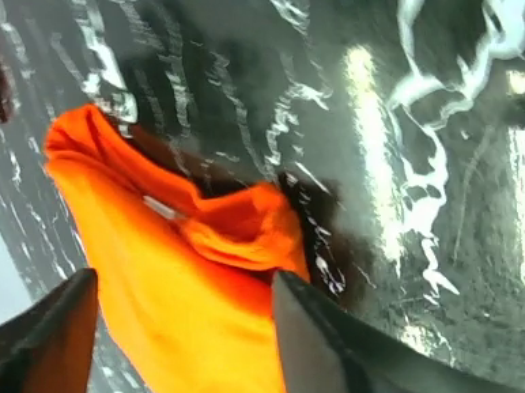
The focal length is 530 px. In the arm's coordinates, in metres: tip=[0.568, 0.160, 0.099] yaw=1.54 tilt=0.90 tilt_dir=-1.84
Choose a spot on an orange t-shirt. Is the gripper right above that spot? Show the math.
Orange t-shirt: at (199, 325)
Spot straight below the gripper: (371, 161)
Gap right in the picture ≈ -0.059 m
Gap up in the picture ≈ -0.125 m
Picture right, in the arm's axes = (cos(yaw), sin(yaw)) = (cos(1.54), sin(1.54)) = (0.031, 1.000)
Picture up, in the arm's axes = (-sin(yaw), cos(yaw)) = (-1.000, 0.031)
Move = gap right × picture right + gap up × picture up = -0.059 × (0.031, 1.000) + (-0.125) × (-1.000, 0.031) = (0.123, -0.063) m
Goal = tip + move = (0.568, 0.160) + (0.123, -0.063) = (0.691, 0.097) m
Distance to move = √(0.123² + (-0.063)²) = 0.138 m
Lined up (within 0.02 m)? 0.138 ≥ 0.02, so no
